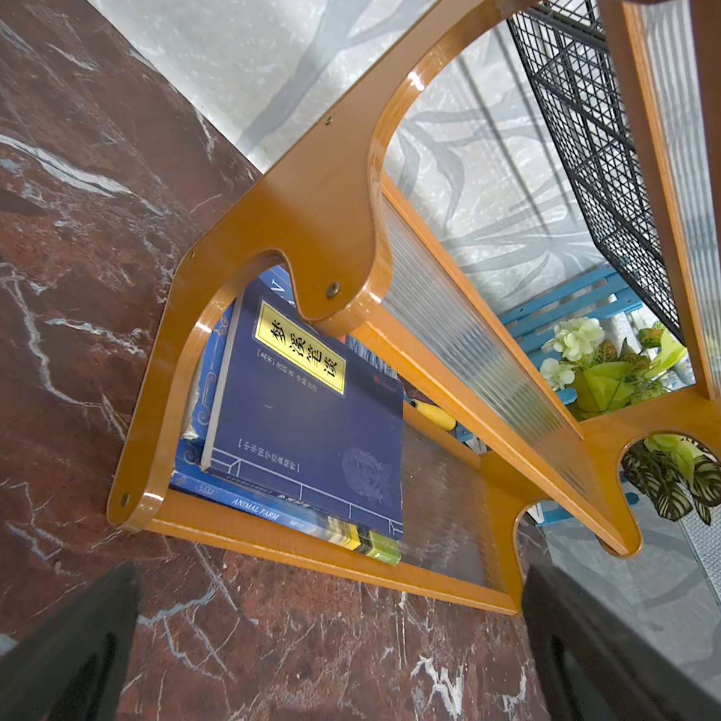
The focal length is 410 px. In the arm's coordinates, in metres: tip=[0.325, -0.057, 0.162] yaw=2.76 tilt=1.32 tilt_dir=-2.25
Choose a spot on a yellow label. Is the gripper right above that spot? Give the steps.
Yellow label: at (279, 331)
Going straight down, the gripper lands at: (63, 653)
Gap right in the image ≈ 0.051 m
Gap up in the image ≈ 0.177 m
Image right, in the arm's axes = (cos(yaw), sin(yaw)) = (cos(2.76), sin(2.76)) = (-0.928, 0.372)
Image up, in the arm's axes = (-sin(yaw), cos(yaw)) = (-0.372, -0.928)
Move = gap right × image right + gap up × image up = 0.051 × (-0.928, 0.372) + 0.177 × (-0.372, -0.928) = (-0.113, -0.145) m
Target = tip + move = (0.325, -0.057) + (-0.113, -0.145) = (0.212, -0.202) m
Distance to move = √((-0.113)² + (-0.145)²) = 0.184 m
Lined up (within 0.02 m)? 0.184 ≥ 0.02, so no
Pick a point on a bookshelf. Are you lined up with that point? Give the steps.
Bookshelf: at (322, 216)
Going straight down, the gripper lands at: (63, 653)
Gap right in the image ≈ -0.009 m, ignoring height (the point only appears right of the landing spot because of the viewpoint)
Gap up in the image ≈ 0.134 m
Image right, in the arm's axes = (cos(yaw), sin(yaw)) = (cos(2.76), sin(2.76)) = (-0.928, 0.372)
Image up, in the arm's axes = (-sin(yaw), cos(yaw)) = (-0.372, -0.928)
Move = gap right × image right + gap up × image up = -0.009 × (-0.928, 0.372) + 0.134 × (-0.372, -0.928) = (-0.041, -0.128) m
Target = tip + move = (0.325, -0.057) + (-0.041, -0.128) = (0.284, -0.185) m
Distance to move = √((-0.041)² + (-0.128)²) = 0.134 m
Lined up (within 0.02 m)? 0.134 ≥ 0.02, so no
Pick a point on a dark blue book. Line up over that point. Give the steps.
Dark blue book: at (306, 426)
Going straight down, the gripper lands at: (63, 653)
Gap right in the image ≈ 0.089 m
Gap up in the image ≈ 0.124 m
Image right, in the arm's axes = (cos(yaw), sin(yaw)) = (cos(2.76), sin(2.76)) = (-0.928, 0.372)
Image up, in the arm's axes = (-sin(yaw), cos(yaw)) = (-0.372, -0.928)
Move = gap right × image right + gap up × image up = 0.089 × (-0.928, 0.372) + 0.124 × (-0.372, -0.928) = (-0.129, -0.082) m
Target = tip + move = (0.325, -0.057) + (-0.129, -0.082) = (0.196, -0.139) m
Distance to move = √((-0.129)² + (-0.082)²) = 0.153 m
Lined up already (within 0.02 m)? 0.153 ≥ 0.02, so no
